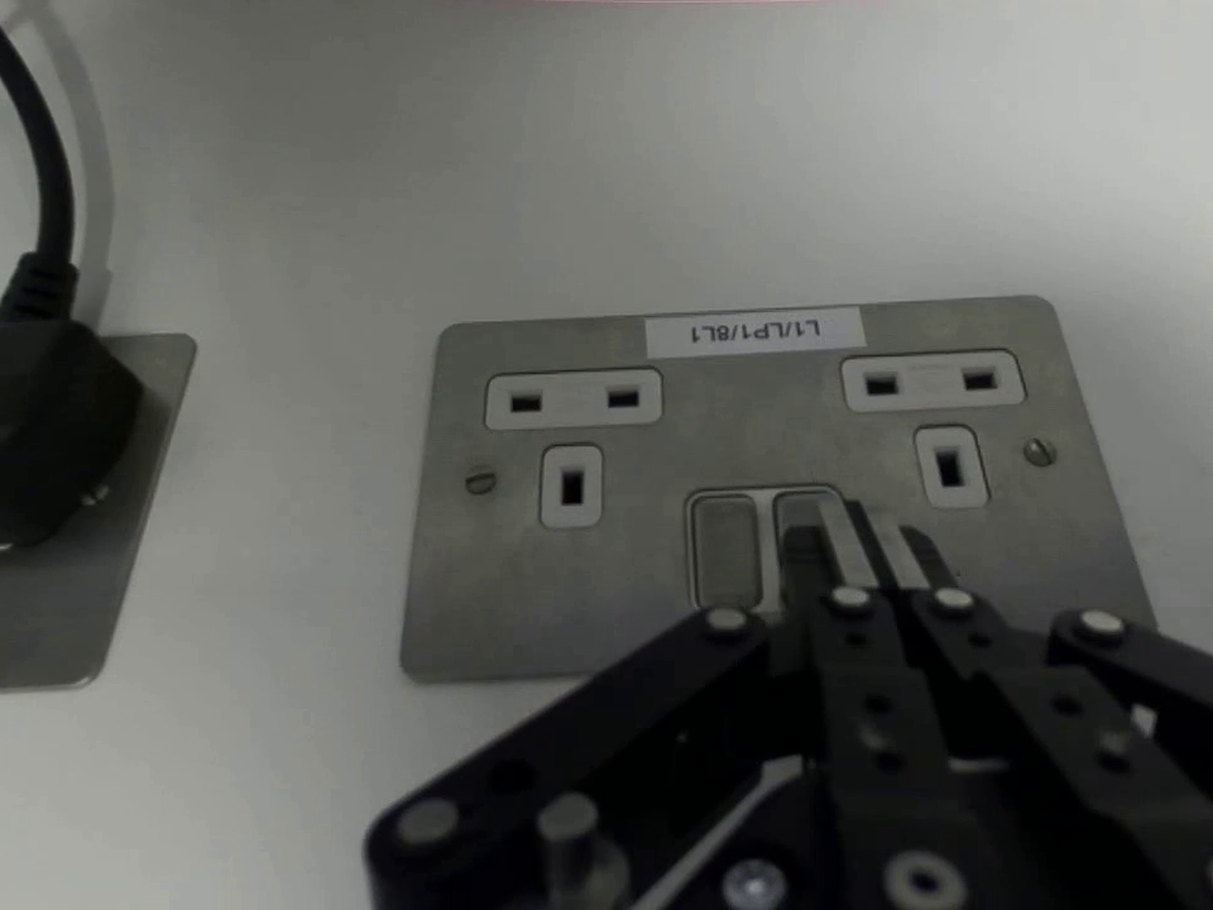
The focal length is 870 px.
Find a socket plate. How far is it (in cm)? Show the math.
Pixel: (535, 598)
Edge pixels: (418, 504), (1105, 470)
Span in the image = √((1105 − 418)² + (504 − 470)²) = 688 px
Actual span ≈ 14.7 cm
Depth = focal length × actual span / span in the image = 870 × 14.7 / 688 = 18.6 cm
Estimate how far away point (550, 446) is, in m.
0.192
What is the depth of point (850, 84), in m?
0.249
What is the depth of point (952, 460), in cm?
18.7
